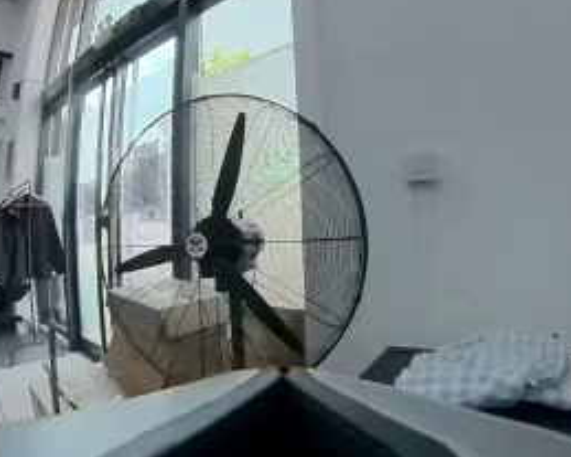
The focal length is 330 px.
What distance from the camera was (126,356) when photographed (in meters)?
1.294

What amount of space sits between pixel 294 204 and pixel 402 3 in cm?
68.0

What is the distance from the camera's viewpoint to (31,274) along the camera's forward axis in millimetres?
2435

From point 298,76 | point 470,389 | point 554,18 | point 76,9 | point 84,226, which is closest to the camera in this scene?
point 470,389

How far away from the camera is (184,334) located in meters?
1.156

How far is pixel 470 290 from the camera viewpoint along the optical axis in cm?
77.5

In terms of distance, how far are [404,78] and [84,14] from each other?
3.313 metres

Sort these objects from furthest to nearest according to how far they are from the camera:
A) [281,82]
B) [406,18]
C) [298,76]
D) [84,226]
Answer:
[84,226] > [281,82] > [298,76] > [406,18]

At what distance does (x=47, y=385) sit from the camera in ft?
3.642

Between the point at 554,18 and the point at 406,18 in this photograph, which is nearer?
the point at 554,18

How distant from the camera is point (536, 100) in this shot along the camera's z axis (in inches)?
26.16

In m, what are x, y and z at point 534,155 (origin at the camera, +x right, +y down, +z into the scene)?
(0.596, -0.167, 0.679)

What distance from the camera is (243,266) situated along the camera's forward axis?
2.811 feet

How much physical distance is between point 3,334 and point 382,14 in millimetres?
4127

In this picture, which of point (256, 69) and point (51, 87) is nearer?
point (256, 69)

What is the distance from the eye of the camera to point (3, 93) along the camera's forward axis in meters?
3.304

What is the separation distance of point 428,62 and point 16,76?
14.348ft

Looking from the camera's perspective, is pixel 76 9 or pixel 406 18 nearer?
pixel 406 18

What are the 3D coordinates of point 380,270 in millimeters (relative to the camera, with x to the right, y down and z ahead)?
(265, 119, 914)

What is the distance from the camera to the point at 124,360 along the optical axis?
1.297 meters

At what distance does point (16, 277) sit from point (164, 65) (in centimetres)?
210.0

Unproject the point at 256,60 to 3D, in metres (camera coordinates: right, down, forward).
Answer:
(-0.142, -0.820, 1.520)

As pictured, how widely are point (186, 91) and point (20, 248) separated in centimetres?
198.7
